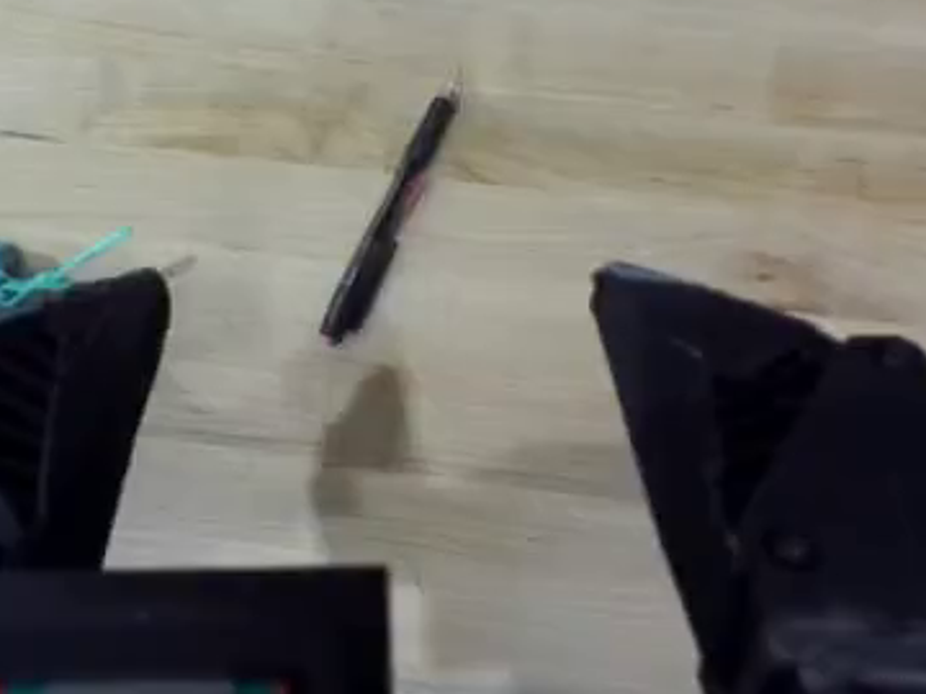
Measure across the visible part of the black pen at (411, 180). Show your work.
Real size ≈ 14.3 cm
Edges: (331, 343), (460, 83)
Apparent size = √((460 − 331)² + (343 − 83)²) = 290 px
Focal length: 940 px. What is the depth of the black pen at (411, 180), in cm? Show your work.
Distance = focal length × real size ÷ apparent size = 940 × 14.3 ÷ 290 = 46.4 cm
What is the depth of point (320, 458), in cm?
41.8
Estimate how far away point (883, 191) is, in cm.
43.6
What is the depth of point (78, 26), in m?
0.485
